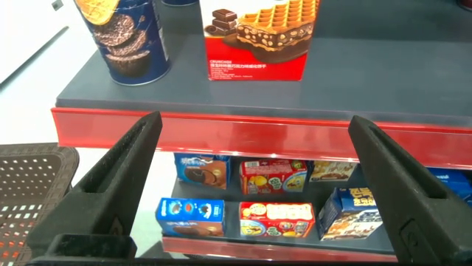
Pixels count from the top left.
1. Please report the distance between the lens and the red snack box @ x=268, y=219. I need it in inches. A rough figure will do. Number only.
19
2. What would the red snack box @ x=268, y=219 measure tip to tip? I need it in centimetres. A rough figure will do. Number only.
15
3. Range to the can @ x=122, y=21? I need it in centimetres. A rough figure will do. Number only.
20
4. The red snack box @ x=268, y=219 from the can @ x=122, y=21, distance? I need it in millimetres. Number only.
410
